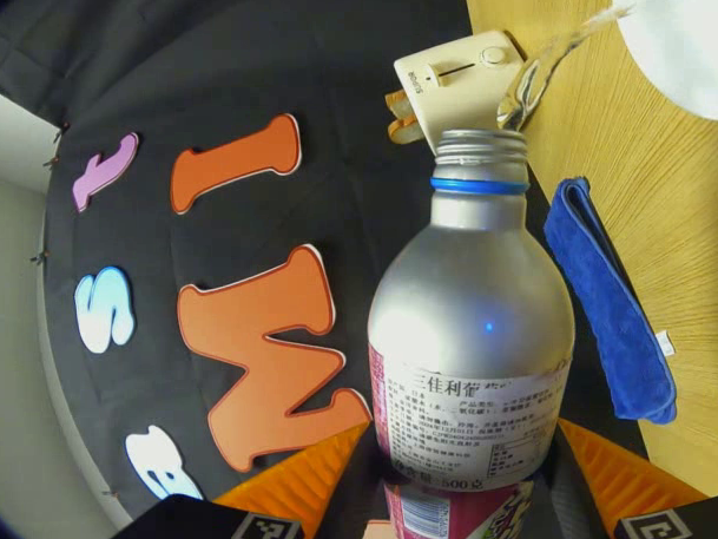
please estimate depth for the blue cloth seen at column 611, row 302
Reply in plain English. About 376 millimeters.
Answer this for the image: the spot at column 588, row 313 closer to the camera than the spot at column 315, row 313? yes
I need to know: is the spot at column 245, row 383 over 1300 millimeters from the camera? no
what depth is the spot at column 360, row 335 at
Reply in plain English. 593 millimeters.
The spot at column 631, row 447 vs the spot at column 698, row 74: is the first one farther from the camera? yes
